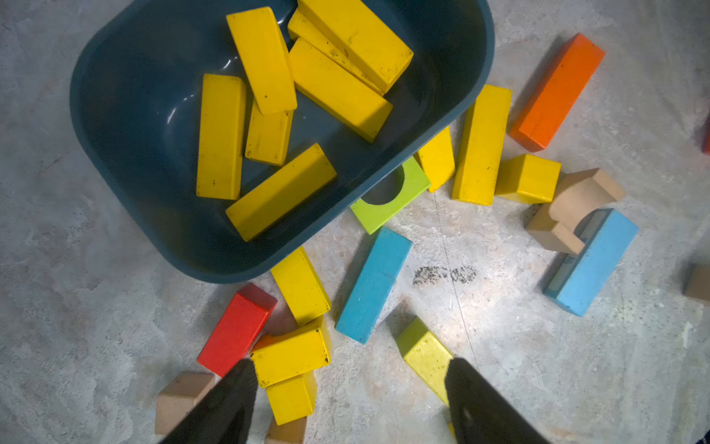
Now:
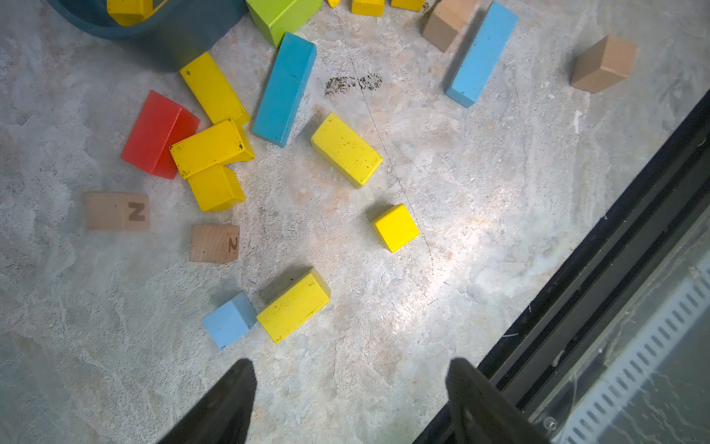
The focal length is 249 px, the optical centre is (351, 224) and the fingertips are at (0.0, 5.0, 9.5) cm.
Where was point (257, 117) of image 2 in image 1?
[342, 315]
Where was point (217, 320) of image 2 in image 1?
out of view
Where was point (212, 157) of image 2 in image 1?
[295, 368]
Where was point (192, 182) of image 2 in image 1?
[270, 392]
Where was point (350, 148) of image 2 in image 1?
[444, 373]
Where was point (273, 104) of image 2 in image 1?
[361, 302]
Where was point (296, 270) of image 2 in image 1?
out of view
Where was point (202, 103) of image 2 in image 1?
[285, 295]
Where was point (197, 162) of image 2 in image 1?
[278, 372]
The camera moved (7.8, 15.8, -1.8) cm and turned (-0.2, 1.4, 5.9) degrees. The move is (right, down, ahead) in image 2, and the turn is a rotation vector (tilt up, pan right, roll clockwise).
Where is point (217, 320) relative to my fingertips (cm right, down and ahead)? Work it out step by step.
In image 1: out of view, so can't triangulate
Depth ≈ 20.8 cm
Right of the camera ≈ -11.2 cm
Down from the camera ≈ 7.6 cm
From the fingertips = (right, down, depth) - fingertips = (-11.2, 7.6, 20.8) - (0.0, 5.0, 9.5) = (-11.2, 2.6, 11.3) cm
Between the fingers? no
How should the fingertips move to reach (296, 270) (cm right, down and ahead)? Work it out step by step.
In image 1: out of view, so can't triangulate
Depth ≈ 23.9 cm
Right of the camera ≈ -5.2 cm
Down from the camera ≈ 4.1 cm
From the fingertips = (right, down, depth) - fingertips = (-5.2, 4.1, 23.9) - (0.0, 5.0, 9.5) = (-5.2, -0.9, 14.4) cm
Between the fingers? no
